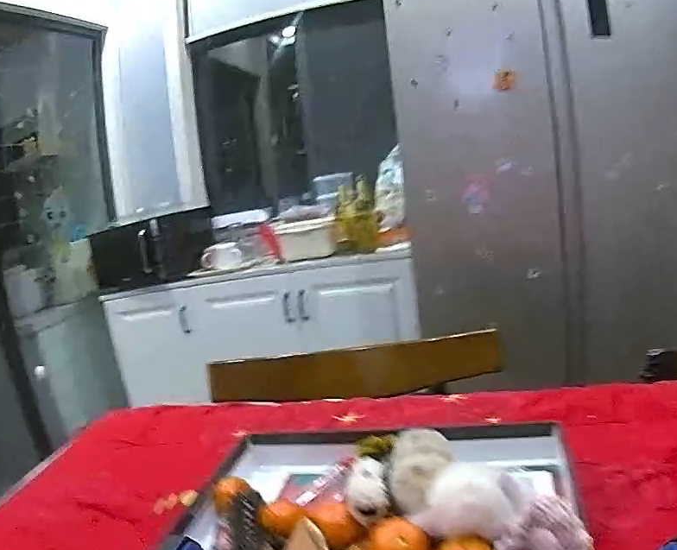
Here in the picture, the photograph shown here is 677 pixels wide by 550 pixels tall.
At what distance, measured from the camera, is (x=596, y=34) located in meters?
1.114

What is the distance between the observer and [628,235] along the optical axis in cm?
118.1

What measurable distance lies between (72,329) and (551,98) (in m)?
2.016

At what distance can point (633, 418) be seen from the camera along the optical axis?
1.584 ft

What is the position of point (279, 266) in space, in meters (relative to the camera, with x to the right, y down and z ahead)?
(-0.214, -0.035, 1.925)

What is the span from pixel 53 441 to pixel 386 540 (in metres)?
2.001

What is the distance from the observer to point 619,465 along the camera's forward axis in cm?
40.1

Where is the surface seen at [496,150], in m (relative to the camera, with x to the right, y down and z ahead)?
(0.372, -0.315, 1.242)

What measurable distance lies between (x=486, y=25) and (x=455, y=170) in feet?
1.272

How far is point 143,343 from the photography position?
2.090 metres

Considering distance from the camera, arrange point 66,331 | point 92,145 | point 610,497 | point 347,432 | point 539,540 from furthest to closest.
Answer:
point 92,145 → point 66,331 → point 347,432 → point 610,497 → point 539,540

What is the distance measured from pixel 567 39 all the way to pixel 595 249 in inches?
21.38

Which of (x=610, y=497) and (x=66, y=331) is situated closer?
(x=610, y=497)

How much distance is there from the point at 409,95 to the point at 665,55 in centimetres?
65.4

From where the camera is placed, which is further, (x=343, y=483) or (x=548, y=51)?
(x=548, y=51)

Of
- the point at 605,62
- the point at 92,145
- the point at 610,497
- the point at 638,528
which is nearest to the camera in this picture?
the point at 638,528

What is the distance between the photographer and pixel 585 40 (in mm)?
1125

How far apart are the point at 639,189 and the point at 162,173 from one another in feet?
6.463

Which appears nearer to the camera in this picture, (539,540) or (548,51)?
(539,540)

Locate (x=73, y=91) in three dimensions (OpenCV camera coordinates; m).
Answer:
(-1.229, -0.887, 2.144)

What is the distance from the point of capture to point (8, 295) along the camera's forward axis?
1.736 meters

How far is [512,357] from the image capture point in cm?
132.3

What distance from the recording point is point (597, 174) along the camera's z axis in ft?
3.866
